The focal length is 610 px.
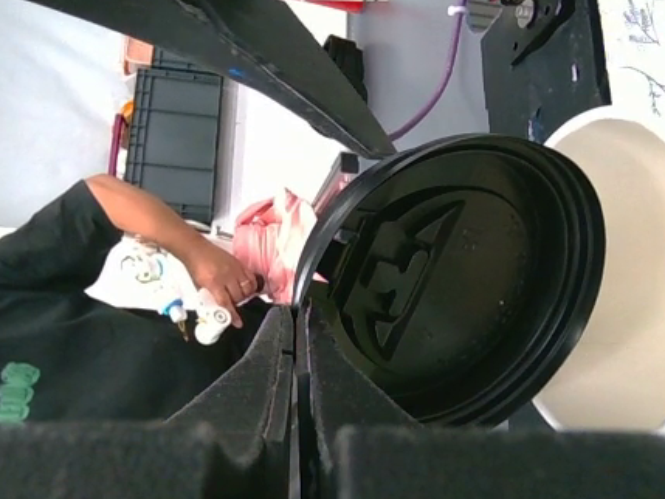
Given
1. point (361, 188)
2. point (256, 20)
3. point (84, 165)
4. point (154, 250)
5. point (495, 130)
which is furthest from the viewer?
point (84, 165)

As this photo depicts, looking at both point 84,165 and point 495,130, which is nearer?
point 495,130

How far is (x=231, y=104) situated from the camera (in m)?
2.349

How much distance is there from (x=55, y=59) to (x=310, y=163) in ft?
3.824

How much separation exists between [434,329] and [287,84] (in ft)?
0.261

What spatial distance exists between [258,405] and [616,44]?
1.054 ft

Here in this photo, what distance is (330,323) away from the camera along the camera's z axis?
16.0 cm

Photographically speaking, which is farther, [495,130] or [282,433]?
[495,130]

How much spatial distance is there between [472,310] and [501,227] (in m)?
0.026

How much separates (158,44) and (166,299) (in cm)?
105.0

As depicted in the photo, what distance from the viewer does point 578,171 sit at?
6.24 inches

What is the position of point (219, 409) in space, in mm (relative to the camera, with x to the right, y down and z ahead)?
(-15, 22, 82)

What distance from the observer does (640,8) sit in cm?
31.2

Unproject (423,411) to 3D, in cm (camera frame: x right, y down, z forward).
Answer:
(2.5, 4.5, 17.1)

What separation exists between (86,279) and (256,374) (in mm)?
1188

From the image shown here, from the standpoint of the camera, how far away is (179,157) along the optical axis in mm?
2248

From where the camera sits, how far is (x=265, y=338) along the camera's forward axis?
4.55 inches

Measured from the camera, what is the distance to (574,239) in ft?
0.548

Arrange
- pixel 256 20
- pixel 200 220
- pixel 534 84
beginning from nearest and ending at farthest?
pixel 256 20
pixel 534 84
pixel 200 220

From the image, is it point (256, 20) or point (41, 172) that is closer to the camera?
point (256, 20)

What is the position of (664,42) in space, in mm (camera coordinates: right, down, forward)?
(159, -99, 295)

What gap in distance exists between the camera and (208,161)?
7.442ft

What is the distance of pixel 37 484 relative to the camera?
0.104 feet
